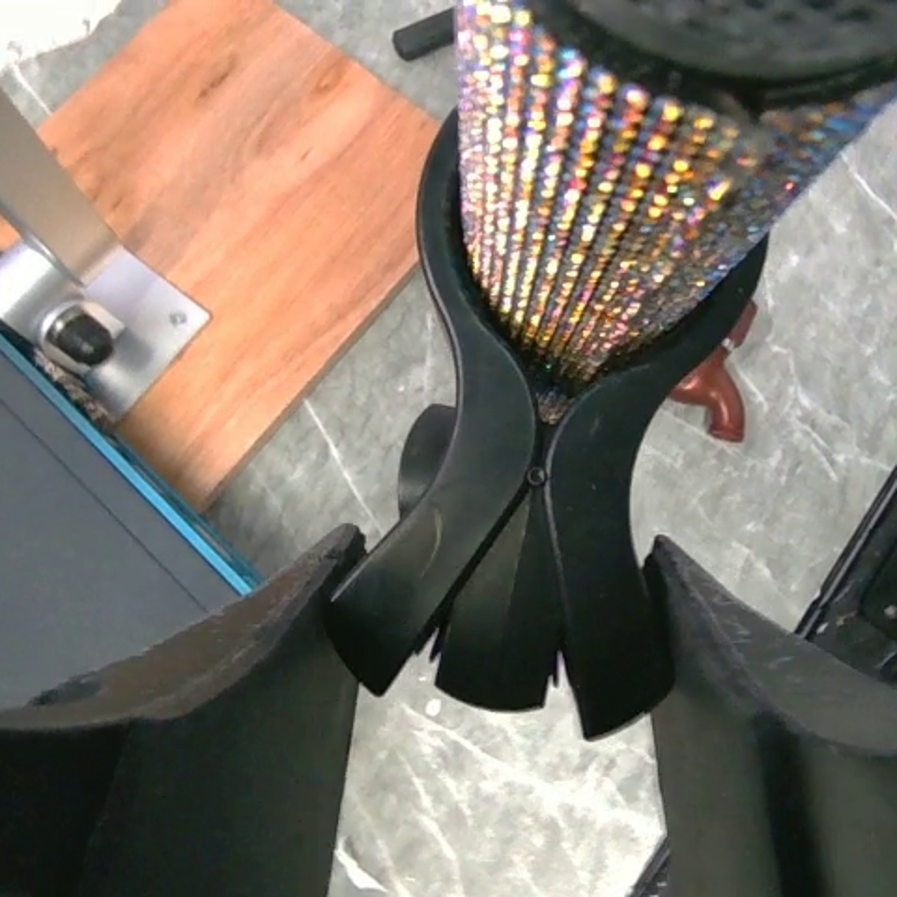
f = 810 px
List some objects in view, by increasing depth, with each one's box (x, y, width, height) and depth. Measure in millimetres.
- reddish-brown object: [669, 301, 88, 142]; 438 mm
- black handle: [392, 7, 64, 55]; 487 mm

